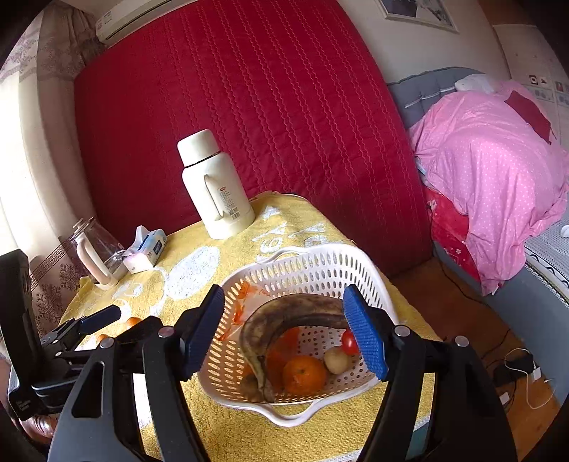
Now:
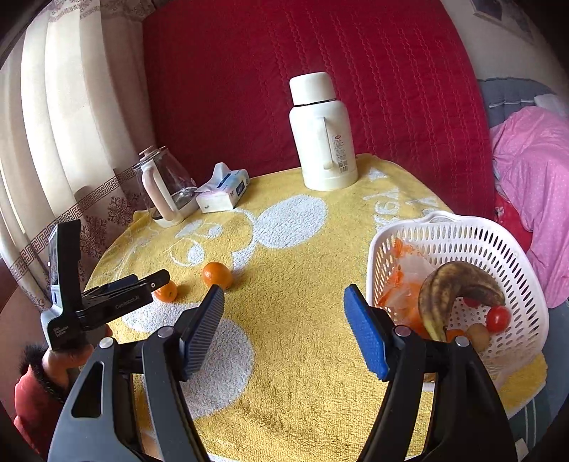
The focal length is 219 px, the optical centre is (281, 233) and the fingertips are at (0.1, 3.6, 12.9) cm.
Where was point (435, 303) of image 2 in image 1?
[246, 338]
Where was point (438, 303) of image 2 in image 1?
[249, 337]
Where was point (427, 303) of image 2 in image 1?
[241, 337]
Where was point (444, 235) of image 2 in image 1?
[293, 268]
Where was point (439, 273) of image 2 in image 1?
[257, 310]
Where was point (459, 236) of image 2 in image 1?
[310, 265]
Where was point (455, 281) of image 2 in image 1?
[274, 316]
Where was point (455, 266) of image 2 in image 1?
[279, 301]
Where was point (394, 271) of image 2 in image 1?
[236, 311]
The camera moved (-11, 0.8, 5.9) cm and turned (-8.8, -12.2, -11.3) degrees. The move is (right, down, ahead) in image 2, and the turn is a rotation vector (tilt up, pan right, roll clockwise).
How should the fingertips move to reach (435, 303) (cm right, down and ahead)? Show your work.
Same point in image 1: (246, 338)
Lens distortion: too large to triangulate
Depth ≈ 11.5 cm
Right of the camera ≈ 10.3 cm
Down from the camera ≈ 4.7 cm
From the fingertips = (right, down, depth) - fingertips = (10.3, 4.7, 11.5) - (0.1, 3.6, 12.9) = (10.2, 1.1, -1.4) cm
Between the fingers? no
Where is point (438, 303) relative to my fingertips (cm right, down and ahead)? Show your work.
Same point in image 1: (249, 337)
Lens distortion: too large to triangulate
Depth ≈ 11.4 cm
Right of the camera ≈ 10.6 cm
Down from the camera ≈ 4.7 cm
From the fingertips = (right, down, depth) - fingertips = (10.6, 4.7, 11.4) - (0.1, 3.6, 12.9) = (10.5, 1.1, -1.5) cm
Between the fingers? no
